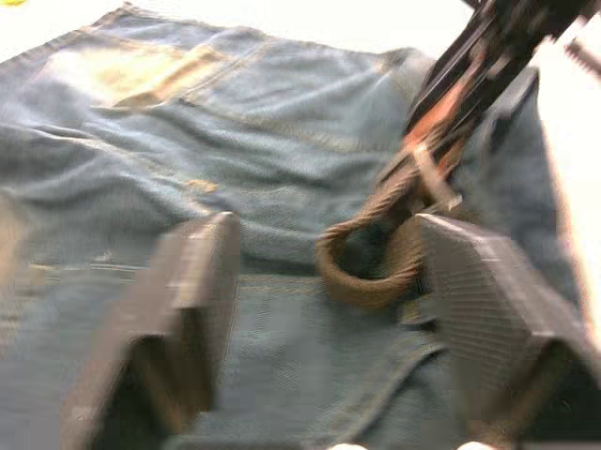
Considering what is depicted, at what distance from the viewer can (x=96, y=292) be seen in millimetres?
196

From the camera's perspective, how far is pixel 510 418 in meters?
0.067

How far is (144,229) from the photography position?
0.219 m

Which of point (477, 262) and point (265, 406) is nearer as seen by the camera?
point (477, 262)

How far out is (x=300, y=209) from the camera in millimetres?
226

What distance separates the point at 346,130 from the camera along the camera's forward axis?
28.8 centimetres

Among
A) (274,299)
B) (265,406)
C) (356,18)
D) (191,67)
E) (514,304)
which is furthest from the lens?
(356,18)

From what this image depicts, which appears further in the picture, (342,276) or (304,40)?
(304,40)

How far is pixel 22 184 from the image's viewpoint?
0.789 ft

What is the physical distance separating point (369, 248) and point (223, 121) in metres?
0.169

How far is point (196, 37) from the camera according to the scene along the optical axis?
423 millimetres

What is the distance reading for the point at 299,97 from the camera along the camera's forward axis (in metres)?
0.319

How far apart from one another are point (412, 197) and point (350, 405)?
0.334 feet

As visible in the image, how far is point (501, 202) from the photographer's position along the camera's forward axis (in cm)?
22.1

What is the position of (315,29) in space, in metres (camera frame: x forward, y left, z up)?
(0.439, -0.019, 0.229)

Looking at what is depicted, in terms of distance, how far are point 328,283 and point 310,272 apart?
1.8 centimetres

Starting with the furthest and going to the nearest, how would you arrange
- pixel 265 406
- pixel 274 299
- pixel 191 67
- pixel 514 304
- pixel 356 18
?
1. pixel 356 18
2. pixel 191 67
3. pixel 274 299
4. pixel 265 406
5. pixel 514 304

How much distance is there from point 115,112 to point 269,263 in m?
0.209

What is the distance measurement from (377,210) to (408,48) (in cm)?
26.0

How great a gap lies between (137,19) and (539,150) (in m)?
0.471

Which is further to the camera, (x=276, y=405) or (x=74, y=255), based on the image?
(x=74, y=255)

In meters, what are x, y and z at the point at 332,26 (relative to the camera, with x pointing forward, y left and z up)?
(0.442, -0.041, 0.234)

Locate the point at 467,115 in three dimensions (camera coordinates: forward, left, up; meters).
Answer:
(0.180, -0.082, 0.052)
